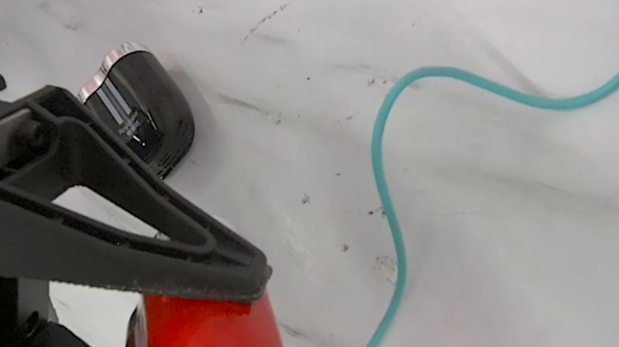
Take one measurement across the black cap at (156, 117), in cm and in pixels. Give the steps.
True span ≈ 6.3 cm
Endpoints: (106, 66), (189, 150)
Span in the image = sqrt((189 - 106)^2 + (150 - 66)^2) = 118 px
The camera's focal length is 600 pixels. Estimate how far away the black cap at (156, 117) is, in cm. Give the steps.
Distance = focal length * true span / span in the image = 600 * 6.3 / 118 = 32.0 cm
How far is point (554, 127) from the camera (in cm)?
23.9
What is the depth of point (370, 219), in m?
0.272
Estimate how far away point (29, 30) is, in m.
0.432
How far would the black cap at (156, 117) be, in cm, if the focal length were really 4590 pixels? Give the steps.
Distance = focal length * true span / span in the image = 4590 * 6.3 / 118 = 245.1 cm
